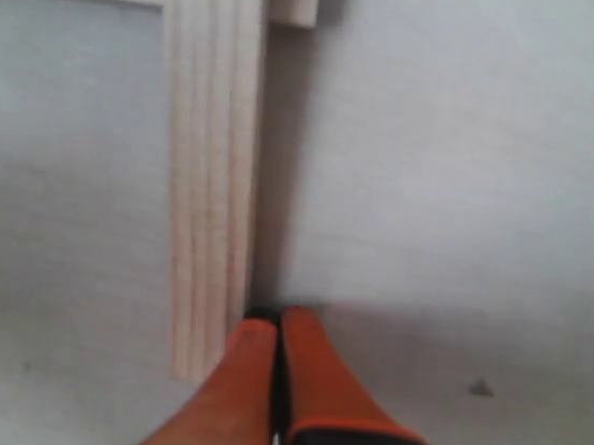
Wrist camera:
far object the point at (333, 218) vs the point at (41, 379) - The point at (41, 379).
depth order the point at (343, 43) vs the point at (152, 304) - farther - The point at (152, 304).
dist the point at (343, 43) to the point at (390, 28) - 9 millimeters.
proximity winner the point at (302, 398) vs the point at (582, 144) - The point at (302, 398).
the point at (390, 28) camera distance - 103 millimeters.
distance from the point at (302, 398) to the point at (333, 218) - 46 millimeters.
